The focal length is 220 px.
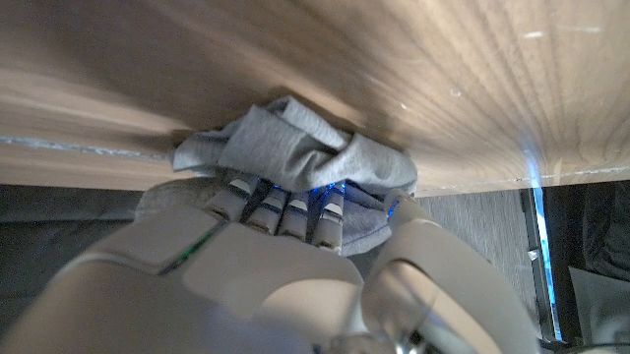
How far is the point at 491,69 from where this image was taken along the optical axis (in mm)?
89

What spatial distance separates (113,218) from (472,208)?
2071mm

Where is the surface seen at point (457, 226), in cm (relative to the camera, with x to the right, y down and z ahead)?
(117.4, 32.9, 175.1)

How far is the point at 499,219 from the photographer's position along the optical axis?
157.4 centimetres

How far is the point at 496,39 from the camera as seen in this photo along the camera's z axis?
7.4 cm

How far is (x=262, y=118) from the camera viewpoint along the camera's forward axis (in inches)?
3.75

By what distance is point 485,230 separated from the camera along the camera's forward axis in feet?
5.323

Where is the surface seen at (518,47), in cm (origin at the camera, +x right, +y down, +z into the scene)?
(7.4, -4.4, 7.8)

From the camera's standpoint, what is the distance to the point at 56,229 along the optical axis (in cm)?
32.4

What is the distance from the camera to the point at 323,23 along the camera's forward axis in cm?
6.6

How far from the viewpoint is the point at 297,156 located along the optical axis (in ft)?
0.340

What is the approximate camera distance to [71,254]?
328 mm

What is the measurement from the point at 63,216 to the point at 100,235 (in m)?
0.052

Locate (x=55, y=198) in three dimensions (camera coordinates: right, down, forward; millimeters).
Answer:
(-380, 22, 325)
